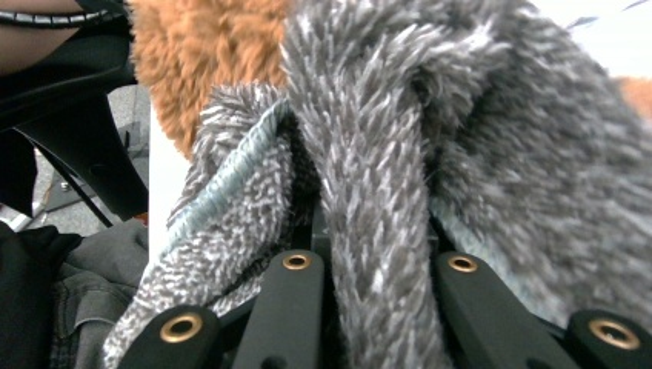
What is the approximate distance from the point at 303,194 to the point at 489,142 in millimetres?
54

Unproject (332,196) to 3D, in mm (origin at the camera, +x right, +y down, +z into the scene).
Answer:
(2, 3, 75)

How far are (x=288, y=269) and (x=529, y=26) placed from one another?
0.271 ft

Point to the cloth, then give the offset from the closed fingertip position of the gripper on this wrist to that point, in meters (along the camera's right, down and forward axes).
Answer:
(375, 231), offset (0.001, 0.003, -0.044)

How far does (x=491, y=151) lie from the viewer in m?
0.091

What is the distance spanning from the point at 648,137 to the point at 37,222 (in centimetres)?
158.8

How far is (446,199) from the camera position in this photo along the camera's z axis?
3.70 inches

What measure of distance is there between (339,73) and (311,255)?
4.3cm

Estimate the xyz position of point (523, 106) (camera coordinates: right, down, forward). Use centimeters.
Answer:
(5.1, -2.0, 8.6)

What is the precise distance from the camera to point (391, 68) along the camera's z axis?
75 mm

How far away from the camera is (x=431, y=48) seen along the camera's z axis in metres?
0.075

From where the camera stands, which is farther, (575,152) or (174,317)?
(575,152)

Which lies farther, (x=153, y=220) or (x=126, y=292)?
(x=126, y=292)

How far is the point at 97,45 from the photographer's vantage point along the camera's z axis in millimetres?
369

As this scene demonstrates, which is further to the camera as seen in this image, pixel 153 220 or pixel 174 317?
pixel 153 220

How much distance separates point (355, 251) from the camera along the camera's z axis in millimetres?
69

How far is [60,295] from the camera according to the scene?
289 mm

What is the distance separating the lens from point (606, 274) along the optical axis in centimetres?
8.1
